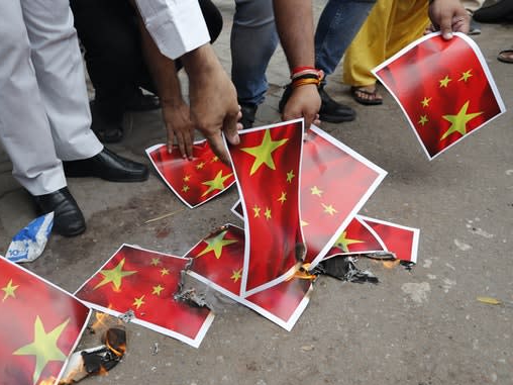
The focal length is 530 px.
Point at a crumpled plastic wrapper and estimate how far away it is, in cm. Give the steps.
Pixel: (30, 239)
Edge pixels: (12, 261), (53, 213)
Apparent span = √((53 - 12)² + (261 - 213)²) = 63 px
Real span ≈ 16.8 cm
Depth = focal length · real span / apparent span = 530 · 16.8 / 63 = 141.3 cm
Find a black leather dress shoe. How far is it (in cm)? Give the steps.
Pixel: (107, 168)
Edge pixels: (63, 164), (147, 171)
Apparent span = √((147 - 63)² + (171 - 164)²) = 84 px
Real span ≈ 27.5 cm
Depth = focal length · real span / apparent span = 530 · 27.5 / 84 = 173.5 cm
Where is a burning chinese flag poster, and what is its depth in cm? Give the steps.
Pixel: (269, 202)
Edge pixels: (267, 287), (271, 125)
Apparent span = √((271 - 267)² + (287 - 125)²) = 162 px
Real span ≈ 36.4 cm
Depth = focal length · real span / apparent span = 530 · 36.4 / 162 = 119.1 cm
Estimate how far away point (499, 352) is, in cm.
115.7
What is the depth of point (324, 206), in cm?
136.5
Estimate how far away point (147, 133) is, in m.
2.072
